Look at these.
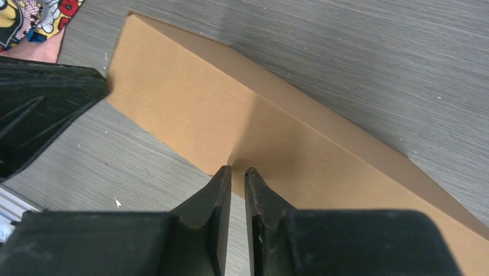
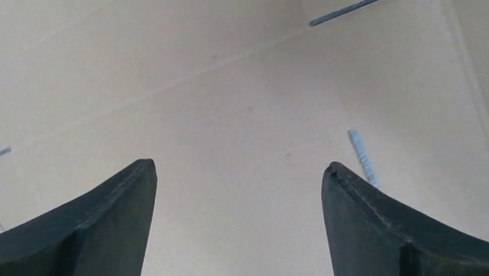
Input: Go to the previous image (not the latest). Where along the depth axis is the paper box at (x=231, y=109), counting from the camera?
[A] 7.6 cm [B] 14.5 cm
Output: B
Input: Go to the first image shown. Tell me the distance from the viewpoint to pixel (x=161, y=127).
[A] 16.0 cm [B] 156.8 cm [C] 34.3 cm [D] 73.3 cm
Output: A
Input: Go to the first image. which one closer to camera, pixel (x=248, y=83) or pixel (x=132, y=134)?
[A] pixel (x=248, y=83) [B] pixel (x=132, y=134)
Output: A
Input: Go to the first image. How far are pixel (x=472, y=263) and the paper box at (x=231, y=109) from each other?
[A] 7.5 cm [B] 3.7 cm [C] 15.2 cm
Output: C
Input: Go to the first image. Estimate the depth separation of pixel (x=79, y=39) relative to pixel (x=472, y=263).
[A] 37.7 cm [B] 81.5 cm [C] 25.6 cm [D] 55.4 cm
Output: C
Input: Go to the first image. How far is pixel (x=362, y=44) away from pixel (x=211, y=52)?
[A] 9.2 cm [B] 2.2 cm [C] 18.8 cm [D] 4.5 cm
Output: C
